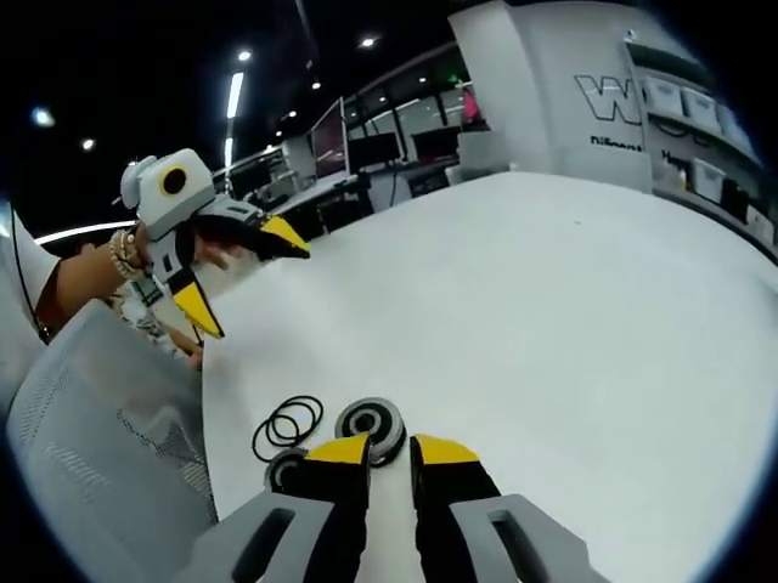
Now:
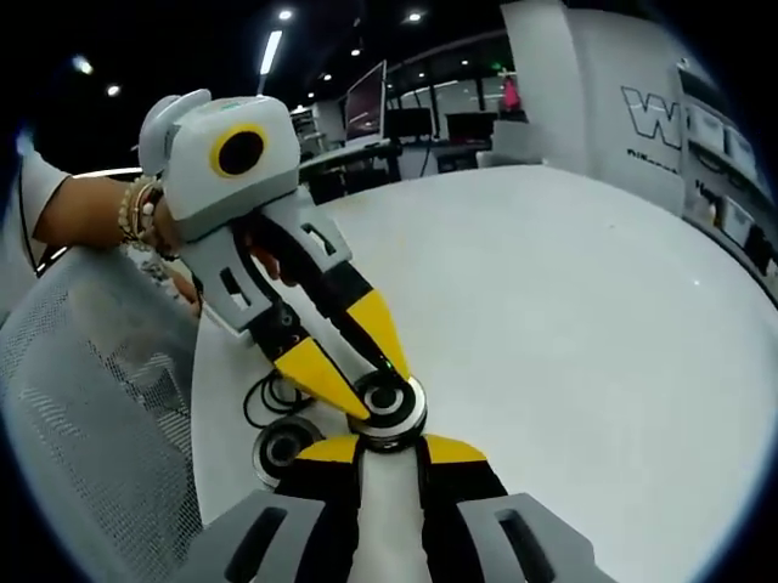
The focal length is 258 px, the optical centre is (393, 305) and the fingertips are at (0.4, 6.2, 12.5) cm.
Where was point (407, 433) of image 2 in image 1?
[390, 450]
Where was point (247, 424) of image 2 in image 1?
[256, 459]
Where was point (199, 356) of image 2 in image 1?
[206, 399]
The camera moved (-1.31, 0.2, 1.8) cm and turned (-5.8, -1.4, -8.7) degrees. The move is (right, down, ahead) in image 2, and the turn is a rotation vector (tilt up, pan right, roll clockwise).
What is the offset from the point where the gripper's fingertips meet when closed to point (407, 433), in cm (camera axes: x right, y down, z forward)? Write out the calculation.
Match in image 1: (390, 450)
Lens distortion: too large to triangulate
Estimated depth ≈ 10.9 cm
Right of the camera ≈ 0.6 cm
Down from the camera ≈ 6.0 cm
From the fingertips = (right, down, depth) - fingertips = (0.6, 6.0, 10.9) - (0.4, 6.2, 12.5) = (0.2, -0.2, -1.6) cm
Is that point where the fingertips would close? yes
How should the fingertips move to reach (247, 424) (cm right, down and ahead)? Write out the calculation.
Match in image 1: (256, 459)
Lens distortion: too large to triangulate
Estimated depth ≈ 13.5 cm
Right of the camera ≈ -9.5 cm
Down from the camera ≈ 7.7 cm
From the fingertips = (right, down, depth) - fingertips = (-9.5, 7.7, 13.5) - (0.4, 6.2, 12.5) = (-9.9, 1.5, 1.0) cm
Is that point where the fingertips would close? no
